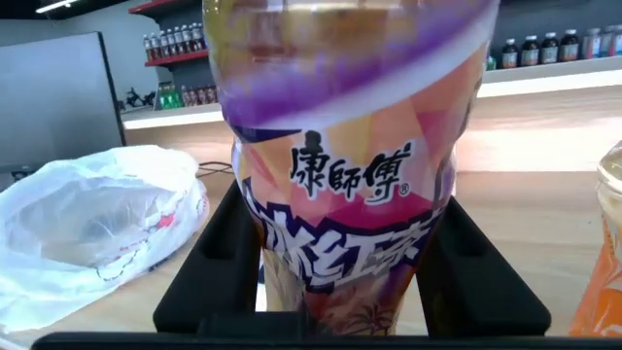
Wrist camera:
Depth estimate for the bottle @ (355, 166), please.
Approx. 2.6in

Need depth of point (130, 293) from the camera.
Approx. 17.1in

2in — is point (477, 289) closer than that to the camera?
No

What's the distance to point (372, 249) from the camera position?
Approx. 3.1in

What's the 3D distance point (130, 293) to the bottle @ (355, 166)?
Approx. 18.9in

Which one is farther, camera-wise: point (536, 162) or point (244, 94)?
Point (536, 162)

